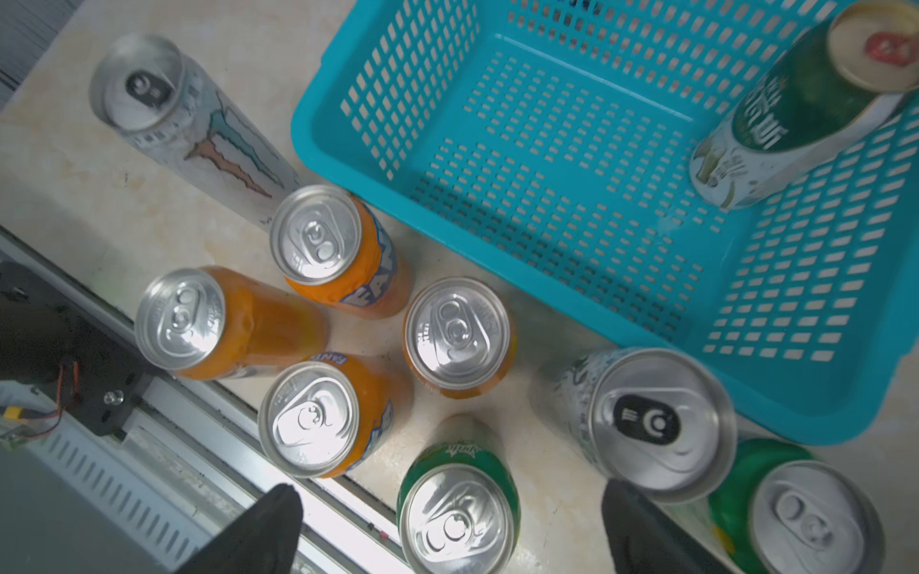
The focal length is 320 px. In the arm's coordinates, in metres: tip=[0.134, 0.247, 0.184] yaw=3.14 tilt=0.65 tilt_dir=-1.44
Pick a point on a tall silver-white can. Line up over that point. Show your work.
Tall silver-white can: at (140, 84)
Spot straight below the gripper: (476, 409)
Error right in the image ≈ -0.170 m
Error up in the image ≈ 0.168 m
Image right, in the arm's axes = (cos(yaw), sin(yaw)) = (cos(3.14), sin(3.14)) = (-1.000, 0.002)
Image up, in the arm's axes = (-sin(yaw), cos(yaw)) = (-0.002, -1.000)
Move = error right × image right + error up × image up = -0.170 × (-1.000, 0.002) + 0.168 × (-0.002, -1.000) = (0.170, -0.168) m
Goal = tip + move = (0.134, 0.247) + (0.170, -0.168) = (0.304, 0.079) m
Distance to move = √(0.170² + (-0.168)²) = 0.239 m
Already lined up (within 0.02 m)? 0.239 ≥ 0.02, so no
